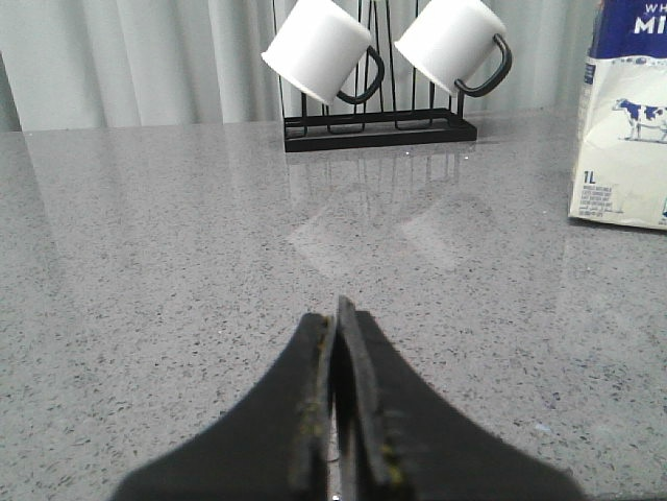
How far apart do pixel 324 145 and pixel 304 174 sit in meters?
0.090

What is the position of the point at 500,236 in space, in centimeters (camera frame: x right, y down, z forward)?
(11.7, 0.6, 36.0)

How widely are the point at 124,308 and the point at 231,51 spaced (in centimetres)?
51.1

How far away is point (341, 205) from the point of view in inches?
16.84

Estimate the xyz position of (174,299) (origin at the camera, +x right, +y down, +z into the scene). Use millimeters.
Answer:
(-94, 42, 300)

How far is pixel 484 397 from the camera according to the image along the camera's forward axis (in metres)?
0.216

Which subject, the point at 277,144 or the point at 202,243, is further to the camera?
the point at 277,144

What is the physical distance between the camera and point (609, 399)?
0.212 metres

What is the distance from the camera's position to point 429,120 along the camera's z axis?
67.8 cm

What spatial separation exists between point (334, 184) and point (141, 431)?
307 mm

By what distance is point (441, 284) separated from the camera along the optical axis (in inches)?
11.89

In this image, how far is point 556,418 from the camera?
204 mm

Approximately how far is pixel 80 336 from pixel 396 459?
0.252 m

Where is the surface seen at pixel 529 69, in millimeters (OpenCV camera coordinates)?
(285, -230, 750)

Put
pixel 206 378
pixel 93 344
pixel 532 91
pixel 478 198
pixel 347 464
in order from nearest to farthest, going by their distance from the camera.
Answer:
1. pixel 347 464
2. pixel 206 378
3. pixel 93 344
4. pixel 478 198
5. pixel 532 91

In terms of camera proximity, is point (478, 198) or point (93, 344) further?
point (478, 198)

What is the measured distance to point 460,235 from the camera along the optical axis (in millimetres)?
365

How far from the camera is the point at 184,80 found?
2.417 ft

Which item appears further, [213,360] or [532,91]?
[532,91]

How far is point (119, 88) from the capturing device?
29.01 inches

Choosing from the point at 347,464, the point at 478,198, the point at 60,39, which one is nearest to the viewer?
the point at 347,464

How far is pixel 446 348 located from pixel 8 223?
37.0cm

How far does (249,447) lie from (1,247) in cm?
39.2
